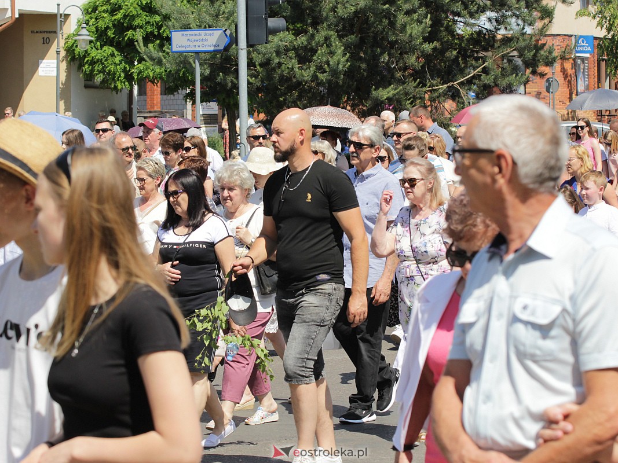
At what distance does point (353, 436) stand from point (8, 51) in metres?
65.8

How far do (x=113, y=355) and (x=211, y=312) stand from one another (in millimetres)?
6990

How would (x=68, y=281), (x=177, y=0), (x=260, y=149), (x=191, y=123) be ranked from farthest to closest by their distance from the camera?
(x=177, y=0) → (x=191, y=123) → (x=260, y=149) → (x=68, y=281)

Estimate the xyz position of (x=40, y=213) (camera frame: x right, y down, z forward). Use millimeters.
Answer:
(-652, -43, 4355)

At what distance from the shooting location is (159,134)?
72.9 feet

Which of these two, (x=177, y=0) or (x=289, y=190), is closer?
(x=289, y=190)

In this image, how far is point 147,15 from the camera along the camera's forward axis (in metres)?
72.4

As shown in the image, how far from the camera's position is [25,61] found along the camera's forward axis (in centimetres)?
7557

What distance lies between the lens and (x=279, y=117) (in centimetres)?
1069

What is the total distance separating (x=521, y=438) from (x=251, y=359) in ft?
27.6

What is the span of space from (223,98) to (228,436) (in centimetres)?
3557

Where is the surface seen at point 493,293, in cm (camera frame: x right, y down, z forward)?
(45, 15, 432)

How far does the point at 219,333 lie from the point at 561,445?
23.6ft

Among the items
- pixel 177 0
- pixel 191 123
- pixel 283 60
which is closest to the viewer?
pixel 191 123

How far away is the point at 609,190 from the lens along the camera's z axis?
17.8m

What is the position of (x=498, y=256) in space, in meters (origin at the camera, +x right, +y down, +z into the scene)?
(0.47, 0.06, 4.47)

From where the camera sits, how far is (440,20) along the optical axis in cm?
4529

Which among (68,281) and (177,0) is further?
(177,0)

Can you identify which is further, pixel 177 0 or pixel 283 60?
pixel 177 0

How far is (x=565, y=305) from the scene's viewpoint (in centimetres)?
409

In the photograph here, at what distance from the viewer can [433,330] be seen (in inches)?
230

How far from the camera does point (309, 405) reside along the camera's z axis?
1023 cm

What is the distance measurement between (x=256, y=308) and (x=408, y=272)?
3.34 feet
